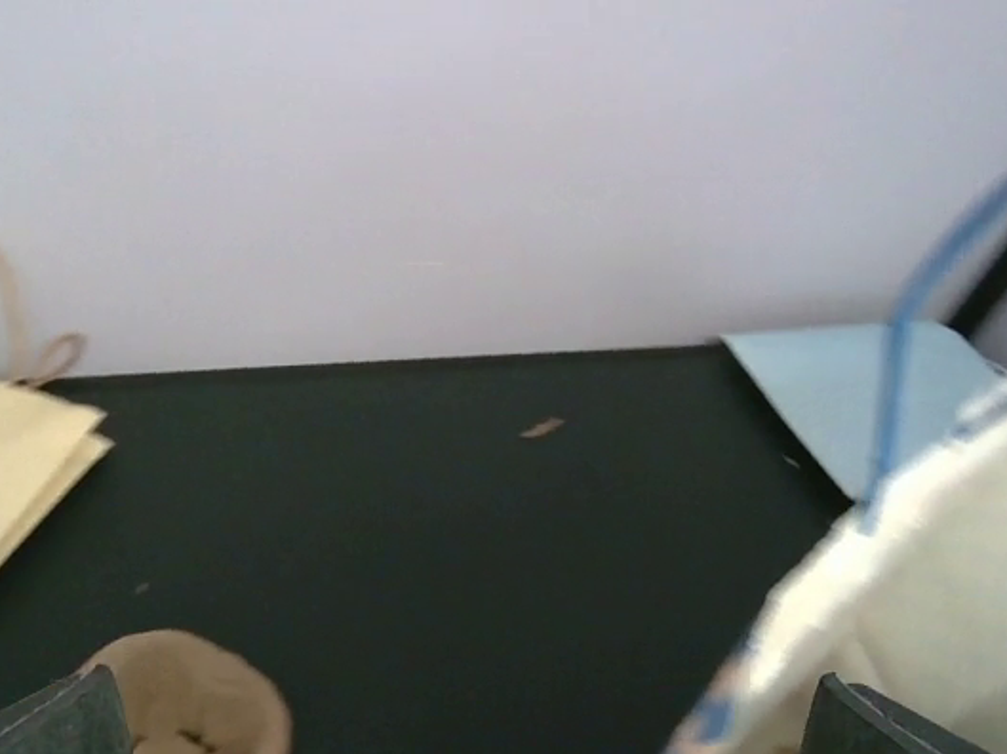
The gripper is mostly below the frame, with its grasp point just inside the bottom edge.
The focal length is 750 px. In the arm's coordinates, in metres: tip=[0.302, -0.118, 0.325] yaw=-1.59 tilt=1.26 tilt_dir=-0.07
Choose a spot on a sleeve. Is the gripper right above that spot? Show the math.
Sleeve: at (177, 753)
Where the gripper would land: below the picture
Gap right in the picture ≈ -0.097 m
Gap up in the picture ≈ 0.118 m
Picture right, in the arm's axes = (cos(yaw), sin(yaw)) = (cos(-1.59), sin(-1.59)) = (-0.019, -1.000)
Picture up, in the arm's axes = (-sin(yaw), cos(yaw)) = (1.000, -0.019)
Move = gap right × picture right + gap up × picture up = -0.097 × (-0.019, -1.000) + 0.118 × (1.000, -0.019) = (0.120, 0.095) m
Target = tip + move = (0.302, -0.118) + (0.120, 0.095) = (0.422, -0.023) m
Distance to move = √(0.120² + 0.095²) = 0.153 m
Lined up (within 0.02 m)? 0.153 ≥ 0.02, so no
